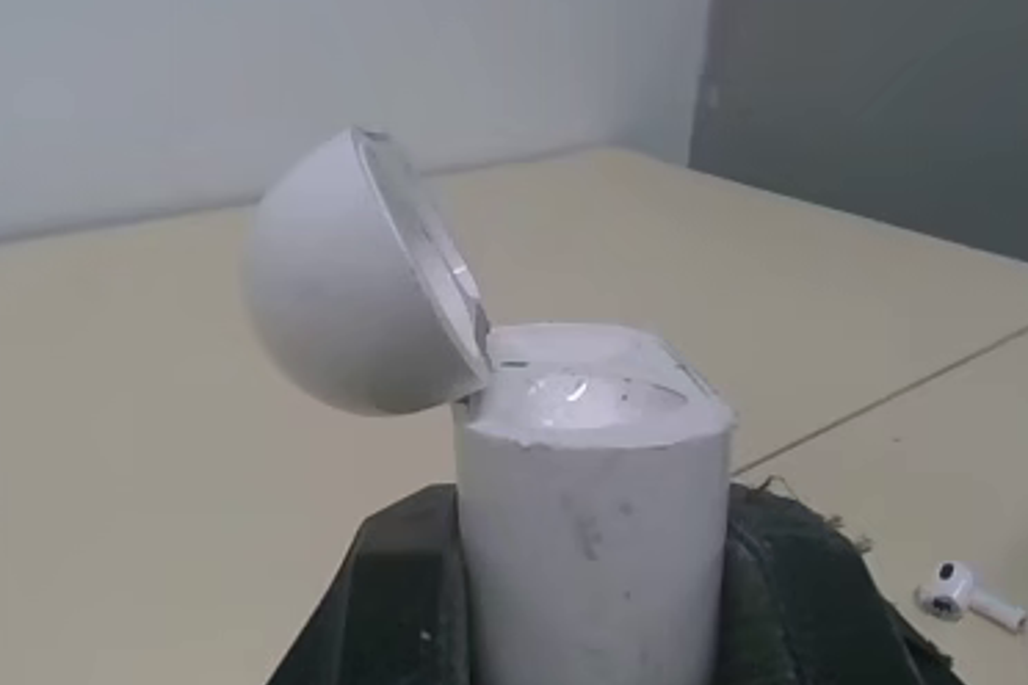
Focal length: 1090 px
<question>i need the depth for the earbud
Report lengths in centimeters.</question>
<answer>31.6</answer>
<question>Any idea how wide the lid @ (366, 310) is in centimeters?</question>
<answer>1.6</answer>
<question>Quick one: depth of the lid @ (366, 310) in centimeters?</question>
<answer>7.4</answer>
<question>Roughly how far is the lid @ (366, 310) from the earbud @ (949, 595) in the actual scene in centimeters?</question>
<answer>28.6</answer>
